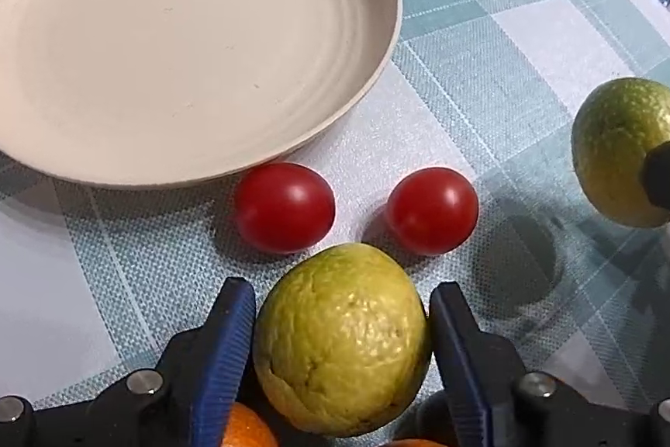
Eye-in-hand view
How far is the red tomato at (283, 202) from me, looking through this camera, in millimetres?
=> 152 millimetres
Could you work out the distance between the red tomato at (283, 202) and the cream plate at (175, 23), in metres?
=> 0.116 metres
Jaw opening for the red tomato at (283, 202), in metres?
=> 0.034 metres
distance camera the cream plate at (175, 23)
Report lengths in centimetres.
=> 21.1 centimetres
